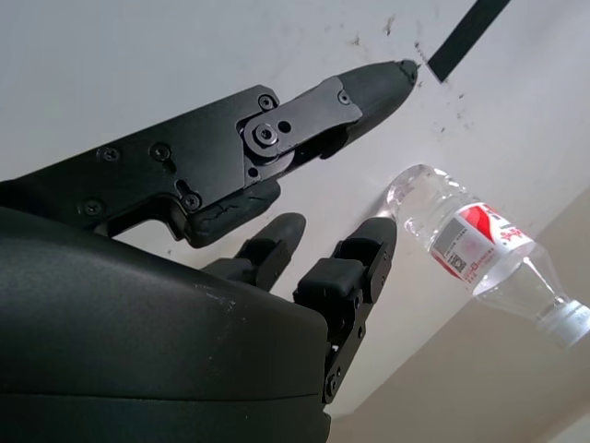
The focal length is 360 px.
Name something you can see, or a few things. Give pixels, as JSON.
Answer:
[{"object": "bottle", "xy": [479, 244]}]

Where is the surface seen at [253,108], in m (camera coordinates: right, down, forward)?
(-0.012, -0.027, 0.086)

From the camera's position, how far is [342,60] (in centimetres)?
22.1

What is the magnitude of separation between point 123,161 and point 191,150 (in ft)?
0.04

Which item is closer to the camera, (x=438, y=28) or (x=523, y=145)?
(x=438, y=28)

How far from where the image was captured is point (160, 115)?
190 millimetres

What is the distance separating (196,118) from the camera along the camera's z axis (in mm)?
80

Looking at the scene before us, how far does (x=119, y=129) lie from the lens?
0.18 metres

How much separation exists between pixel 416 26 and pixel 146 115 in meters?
0.18

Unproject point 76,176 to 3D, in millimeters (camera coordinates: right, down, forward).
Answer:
(-42, -9, 68)

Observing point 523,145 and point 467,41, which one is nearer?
point 467,41

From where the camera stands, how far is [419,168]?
325 mm

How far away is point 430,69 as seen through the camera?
26.2cm

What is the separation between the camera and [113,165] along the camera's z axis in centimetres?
7.1

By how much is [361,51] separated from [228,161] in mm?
178

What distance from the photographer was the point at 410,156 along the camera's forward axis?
0.31 metres

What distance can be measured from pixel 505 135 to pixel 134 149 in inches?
15.31
